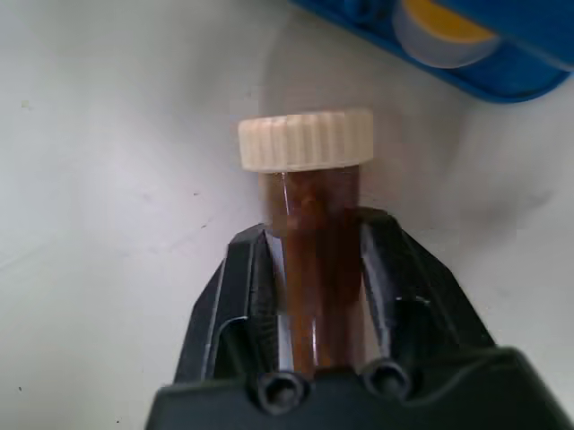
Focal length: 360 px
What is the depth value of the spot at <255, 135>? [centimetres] 8 centimetres
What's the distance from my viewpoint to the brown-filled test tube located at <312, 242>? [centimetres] 8 centimetres
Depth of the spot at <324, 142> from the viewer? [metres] 0.08 metres
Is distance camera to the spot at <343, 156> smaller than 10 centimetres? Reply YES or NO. YES
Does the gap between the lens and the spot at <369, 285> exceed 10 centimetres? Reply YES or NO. NO
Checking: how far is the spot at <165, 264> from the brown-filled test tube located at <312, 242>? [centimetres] 6 centimetres
